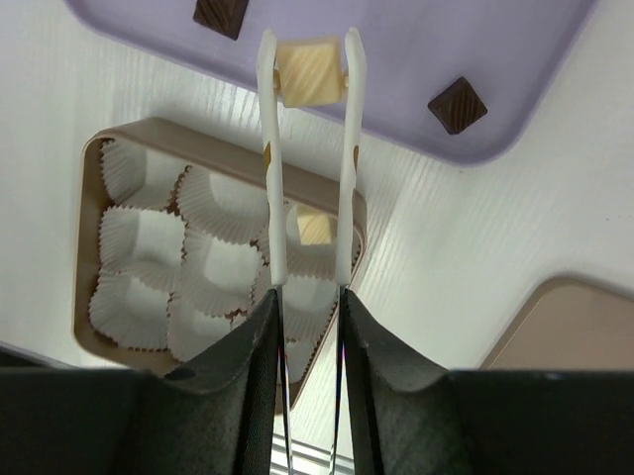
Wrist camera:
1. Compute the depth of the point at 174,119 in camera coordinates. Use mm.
277 mm.
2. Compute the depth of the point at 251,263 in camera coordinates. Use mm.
316 mm.
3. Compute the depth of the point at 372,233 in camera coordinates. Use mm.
296 mm.
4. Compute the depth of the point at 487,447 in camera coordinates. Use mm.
30 mm.
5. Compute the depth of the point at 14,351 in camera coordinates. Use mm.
398 mm.
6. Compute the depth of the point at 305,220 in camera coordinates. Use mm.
278 mm.
